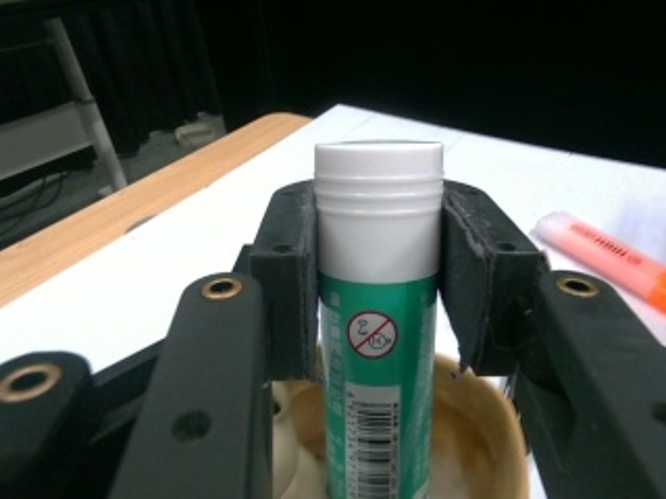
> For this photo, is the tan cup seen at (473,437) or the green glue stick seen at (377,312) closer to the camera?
The green glue stick.
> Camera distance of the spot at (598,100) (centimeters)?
83.8 cm.
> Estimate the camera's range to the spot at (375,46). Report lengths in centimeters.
113.7 cm.
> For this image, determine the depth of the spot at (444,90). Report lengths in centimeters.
104.3 cm.
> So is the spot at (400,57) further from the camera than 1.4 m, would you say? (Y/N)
N.
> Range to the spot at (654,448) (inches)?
1.8 in.
